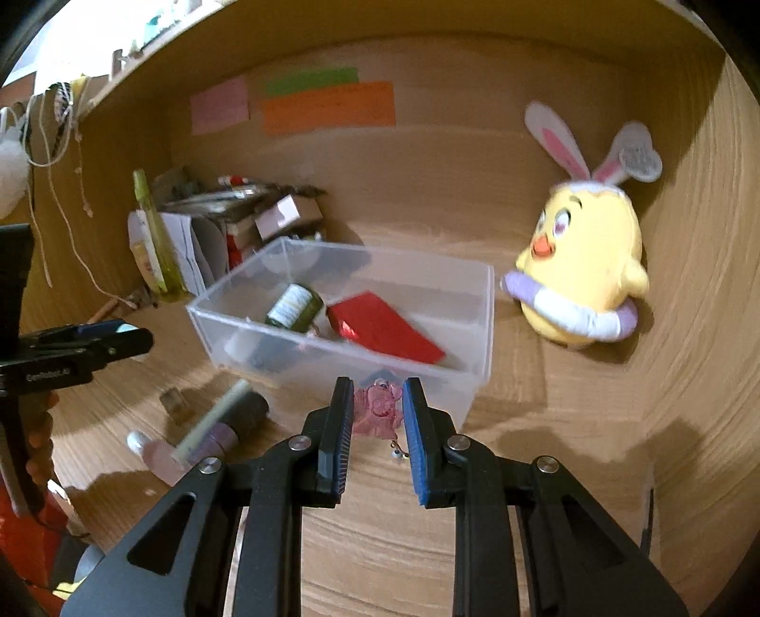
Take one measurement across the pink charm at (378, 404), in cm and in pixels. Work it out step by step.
Real size ≈ 2.5 cm
Endpoints: (377, 437), (379, 378)
Apparent size = √((379 − 377)² + (437 − 378)²) = 59 px
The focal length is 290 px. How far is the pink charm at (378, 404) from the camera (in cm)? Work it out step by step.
Distance = focal length × real size / apparent size = 290 × 2.5 / 59 = 12.3 cm
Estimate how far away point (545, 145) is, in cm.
26.2
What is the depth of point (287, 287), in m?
0.371
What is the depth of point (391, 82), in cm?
28.8
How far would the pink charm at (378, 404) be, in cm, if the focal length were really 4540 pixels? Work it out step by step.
Distance = focal length × real size / apparent size = 4540 × 2.5 / 59 = 192.4 cm
